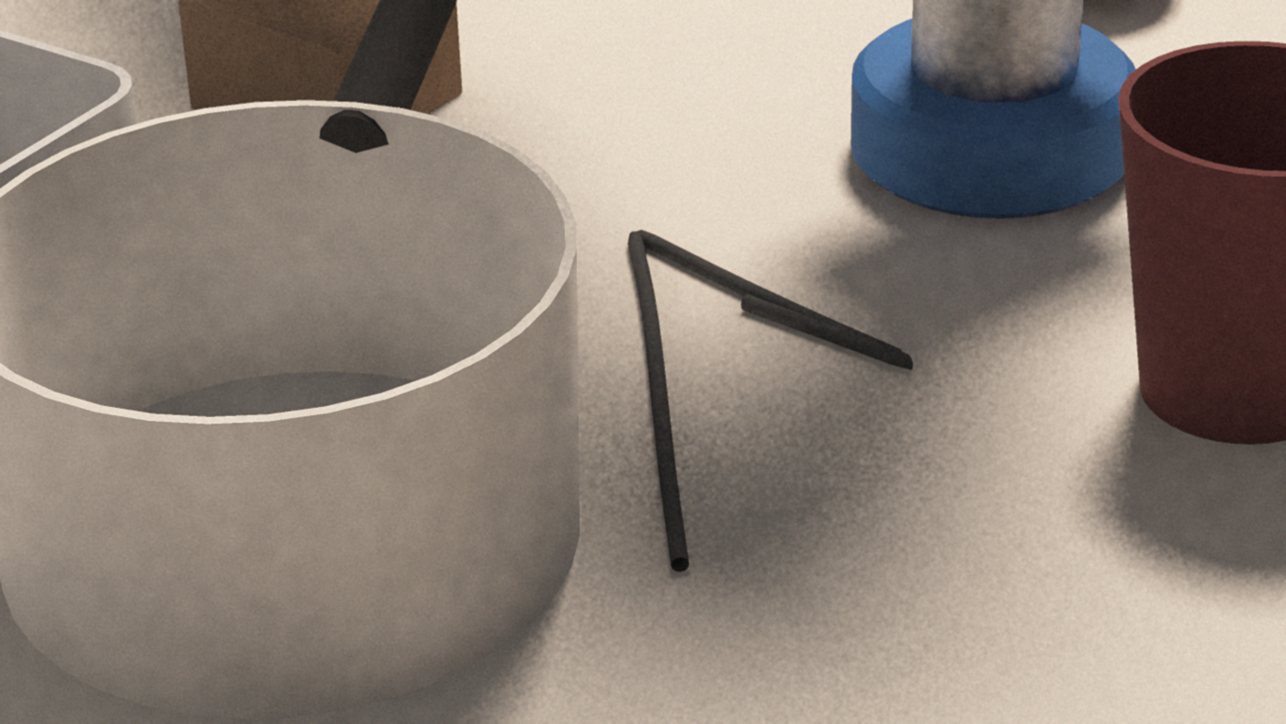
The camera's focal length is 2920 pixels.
Q: Which is at less depth: the pot at 276,319 or the surface at 1273,700?
(a) the surface at 1273,700
(b) the pot at 276,319
A: a
Q: Tell which is farther away: the surface at 908,5 or the surface at 513,187.
(a) the surface at 908,5
(b) the surface at 513,187
A: a
Q: What's the z-distance of the surface at 519,104 from the camera?
(a) 105.7cm
(b) 187.3cm
A: a
Q: is the surface at 770,271 closer than 70cm to the camera
(a) No
(b) Yes
A: a
